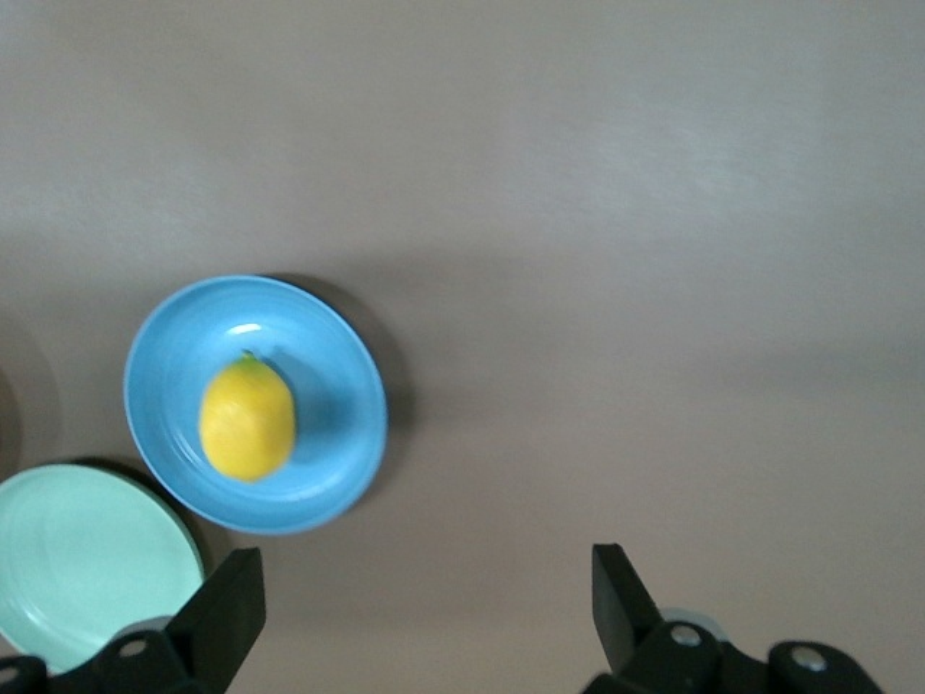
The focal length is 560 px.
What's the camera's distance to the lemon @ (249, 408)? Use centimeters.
37.4 cm.
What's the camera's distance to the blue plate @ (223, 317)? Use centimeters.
40.9 cm.
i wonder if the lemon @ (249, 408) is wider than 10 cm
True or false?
False.
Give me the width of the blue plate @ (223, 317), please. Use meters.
0.198 m.
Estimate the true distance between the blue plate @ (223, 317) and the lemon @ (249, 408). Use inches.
3.1 in.
